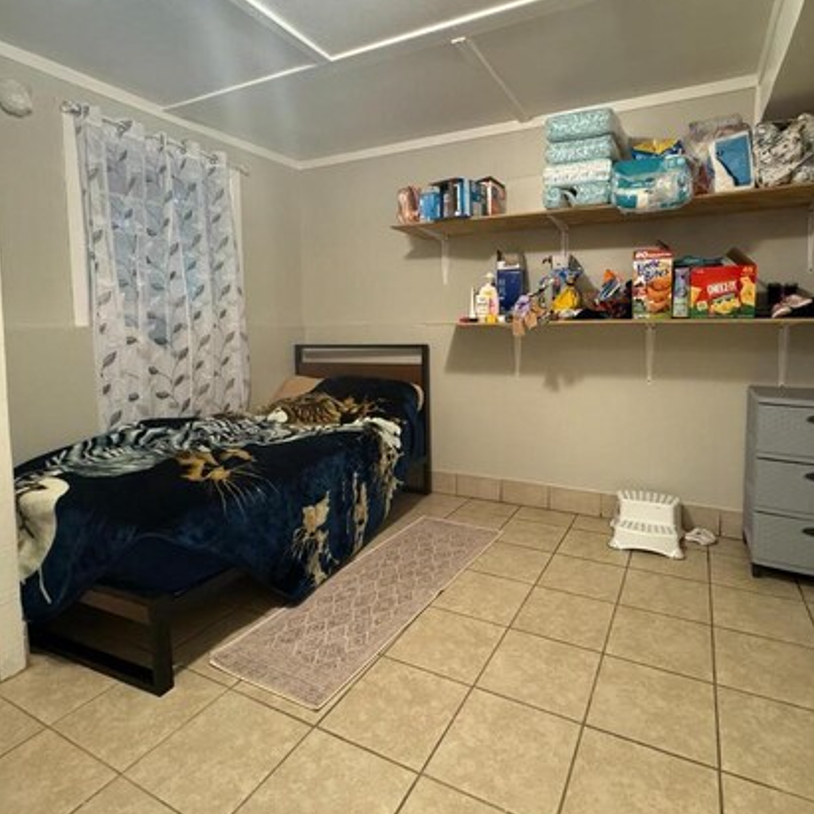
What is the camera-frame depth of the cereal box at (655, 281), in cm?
228.1
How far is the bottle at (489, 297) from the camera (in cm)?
264.8
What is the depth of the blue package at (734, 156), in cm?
208.0
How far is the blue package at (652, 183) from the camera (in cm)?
213.5
